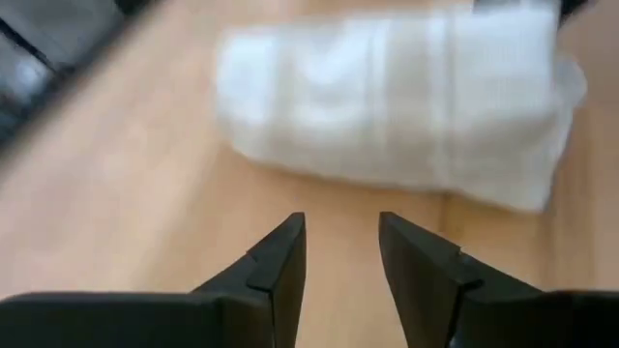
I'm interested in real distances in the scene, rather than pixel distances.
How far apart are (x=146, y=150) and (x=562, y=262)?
1.055ft

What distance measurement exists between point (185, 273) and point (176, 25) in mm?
375

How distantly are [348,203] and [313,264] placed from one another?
0.045 m

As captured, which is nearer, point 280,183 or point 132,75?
point 280,183

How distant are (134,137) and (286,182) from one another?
18.5 cm

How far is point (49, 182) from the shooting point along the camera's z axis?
0.310m

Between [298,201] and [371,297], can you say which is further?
[298,201]

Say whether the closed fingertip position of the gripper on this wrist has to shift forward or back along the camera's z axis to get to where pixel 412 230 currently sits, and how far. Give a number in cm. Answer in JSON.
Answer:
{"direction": "back", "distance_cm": 2.1}

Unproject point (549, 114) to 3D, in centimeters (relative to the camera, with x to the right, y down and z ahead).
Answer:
(10.3, -2.7, 13.4)

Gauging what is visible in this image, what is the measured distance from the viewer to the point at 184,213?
0.237m

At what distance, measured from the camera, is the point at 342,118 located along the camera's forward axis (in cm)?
16.5

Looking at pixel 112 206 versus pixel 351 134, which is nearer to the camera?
pixel 351 134

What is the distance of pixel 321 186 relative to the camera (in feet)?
0.714

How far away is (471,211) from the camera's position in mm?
179

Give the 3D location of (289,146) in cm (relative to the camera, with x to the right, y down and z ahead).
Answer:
(-1.3, -1.8, 18.8)

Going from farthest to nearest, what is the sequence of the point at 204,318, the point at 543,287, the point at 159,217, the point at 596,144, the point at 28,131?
the point at 28,131 → the point at 159,217 → the point at 596,144 → the point at 543,287 → the point at 204,318

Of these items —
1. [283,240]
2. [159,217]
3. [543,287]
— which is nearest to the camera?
[283,240]

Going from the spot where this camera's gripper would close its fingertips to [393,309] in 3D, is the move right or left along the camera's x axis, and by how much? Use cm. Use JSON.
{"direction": "right", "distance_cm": 3.2}

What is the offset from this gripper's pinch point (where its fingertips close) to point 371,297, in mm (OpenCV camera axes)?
(22, 46, 59)

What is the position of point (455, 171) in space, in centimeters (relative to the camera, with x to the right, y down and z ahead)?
(7.5, -0.3, 16.3)

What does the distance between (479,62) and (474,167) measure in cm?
5.1

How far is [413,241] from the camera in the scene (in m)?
0.081

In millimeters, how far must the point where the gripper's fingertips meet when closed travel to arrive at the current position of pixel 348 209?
93

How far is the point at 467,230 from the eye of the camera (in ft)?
0.570

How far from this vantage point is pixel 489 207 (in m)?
0.177

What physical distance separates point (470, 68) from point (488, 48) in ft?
0.037

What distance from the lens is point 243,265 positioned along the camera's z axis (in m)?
0.068
